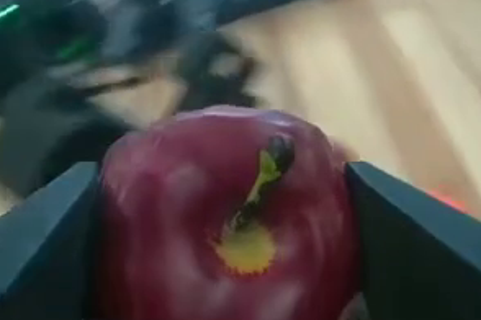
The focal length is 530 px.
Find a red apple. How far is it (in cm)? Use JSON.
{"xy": [226, 270], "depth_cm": 8.5}
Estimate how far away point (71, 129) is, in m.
0.231
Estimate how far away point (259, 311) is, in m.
0.082
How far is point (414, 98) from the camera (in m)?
0.423
